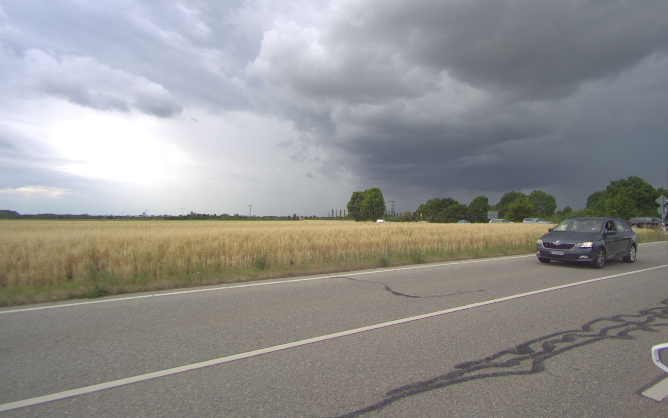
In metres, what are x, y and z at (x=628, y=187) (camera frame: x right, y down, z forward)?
(57.74, -4.65, 67.84)

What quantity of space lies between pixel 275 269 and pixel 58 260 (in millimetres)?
4762

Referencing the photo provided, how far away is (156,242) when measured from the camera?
8992 millimetres

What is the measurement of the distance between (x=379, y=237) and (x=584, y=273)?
6015 mm

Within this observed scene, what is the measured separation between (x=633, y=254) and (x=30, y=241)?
1756 cm

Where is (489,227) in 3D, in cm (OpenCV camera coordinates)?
(760, 77, 1702)

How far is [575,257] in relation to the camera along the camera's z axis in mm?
11507

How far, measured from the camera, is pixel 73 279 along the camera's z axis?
695cm

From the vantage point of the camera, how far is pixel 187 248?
8.93m

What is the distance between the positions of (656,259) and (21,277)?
56.9ft

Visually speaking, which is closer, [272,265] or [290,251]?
[272,265]

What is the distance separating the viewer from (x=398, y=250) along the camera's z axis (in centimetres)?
1143

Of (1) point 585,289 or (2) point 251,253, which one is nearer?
(1) point 585,289

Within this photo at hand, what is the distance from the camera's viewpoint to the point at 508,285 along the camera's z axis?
702 centimetres

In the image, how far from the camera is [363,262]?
9.74m

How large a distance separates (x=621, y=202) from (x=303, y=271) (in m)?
80.6

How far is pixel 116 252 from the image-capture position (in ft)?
26.9

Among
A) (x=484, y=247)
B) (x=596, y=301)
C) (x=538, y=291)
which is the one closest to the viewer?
(x=596, y=301)

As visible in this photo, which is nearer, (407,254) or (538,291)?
(538,291)

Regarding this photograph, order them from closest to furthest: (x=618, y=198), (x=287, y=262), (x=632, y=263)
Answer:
1. (x=287, y=262)
2. (x=632, y=263)
3. (x=618, y=198)

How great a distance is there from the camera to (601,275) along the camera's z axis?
320 inches

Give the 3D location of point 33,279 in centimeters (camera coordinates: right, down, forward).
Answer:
(-623, 134, 705)

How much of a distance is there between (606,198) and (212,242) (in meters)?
82.2
